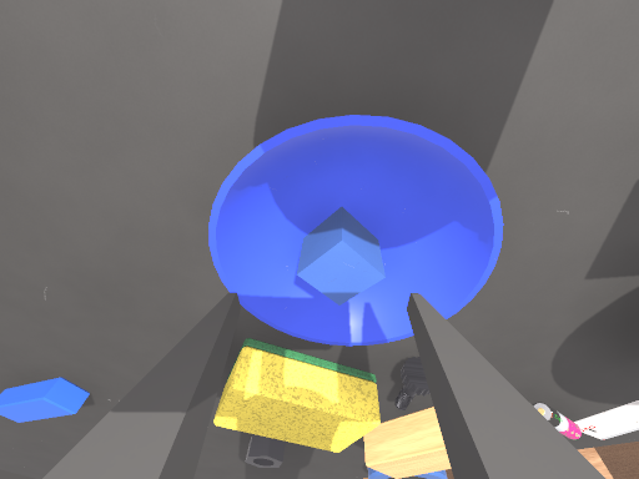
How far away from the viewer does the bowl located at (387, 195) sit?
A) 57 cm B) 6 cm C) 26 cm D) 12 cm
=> D
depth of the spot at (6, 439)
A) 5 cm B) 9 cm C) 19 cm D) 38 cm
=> D
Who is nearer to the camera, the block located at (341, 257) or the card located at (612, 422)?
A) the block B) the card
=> A
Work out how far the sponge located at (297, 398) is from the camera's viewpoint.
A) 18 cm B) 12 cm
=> A
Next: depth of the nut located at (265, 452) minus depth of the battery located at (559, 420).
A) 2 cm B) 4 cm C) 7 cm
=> C
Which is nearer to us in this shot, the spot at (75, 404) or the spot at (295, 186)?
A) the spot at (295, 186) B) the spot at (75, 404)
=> A
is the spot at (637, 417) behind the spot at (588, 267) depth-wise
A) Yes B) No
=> A
